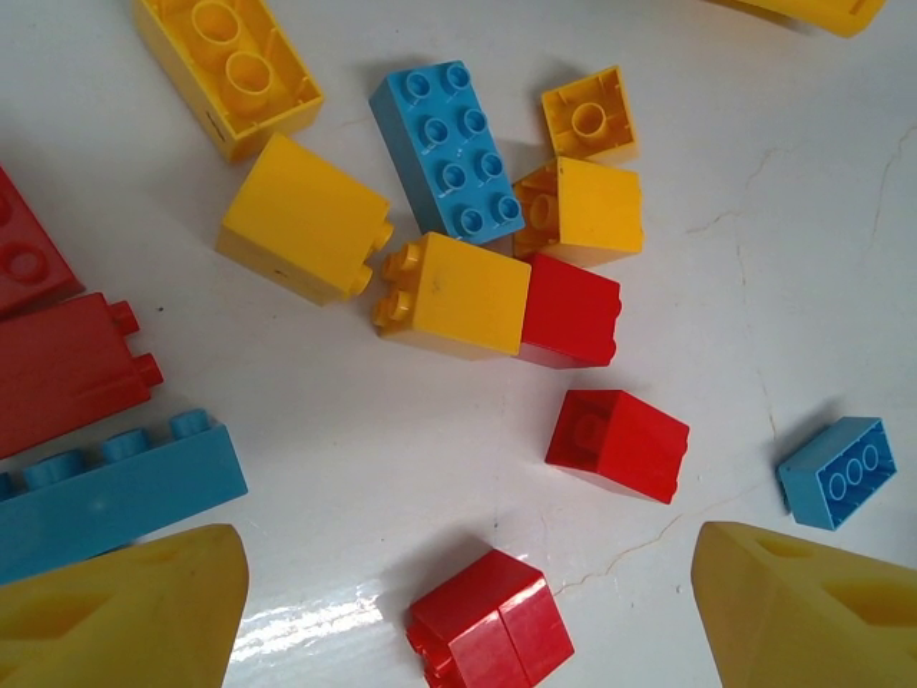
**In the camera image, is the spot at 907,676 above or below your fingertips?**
below

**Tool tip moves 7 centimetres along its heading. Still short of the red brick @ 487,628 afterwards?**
no

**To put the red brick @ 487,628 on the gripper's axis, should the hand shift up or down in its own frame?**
down

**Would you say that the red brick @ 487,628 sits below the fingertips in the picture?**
yes

